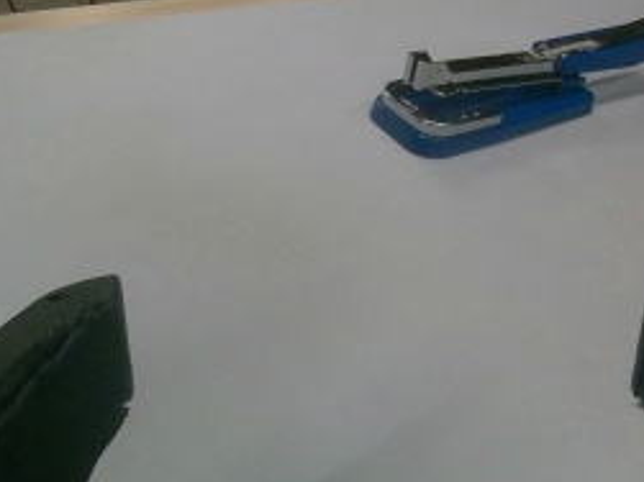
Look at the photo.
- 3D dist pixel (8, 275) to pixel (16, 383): 15 centimetres
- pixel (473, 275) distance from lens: 22 centimetres
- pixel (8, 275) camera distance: 20 centimetres
